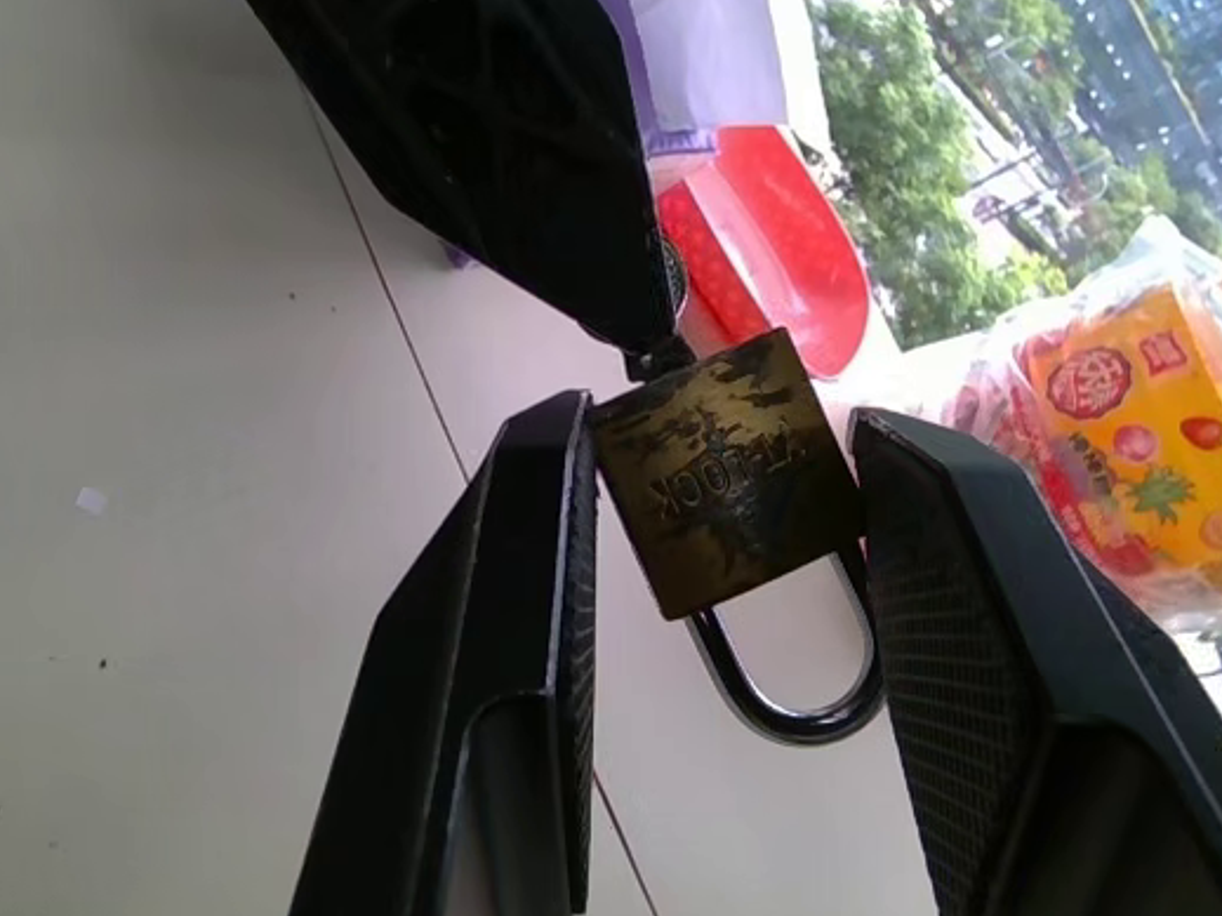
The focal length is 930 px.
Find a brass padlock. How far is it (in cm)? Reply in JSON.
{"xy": [731, 474], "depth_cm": 10.0}
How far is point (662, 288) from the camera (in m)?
0.097
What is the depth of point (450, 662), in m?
0.063
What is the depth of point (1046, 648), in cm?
6.0
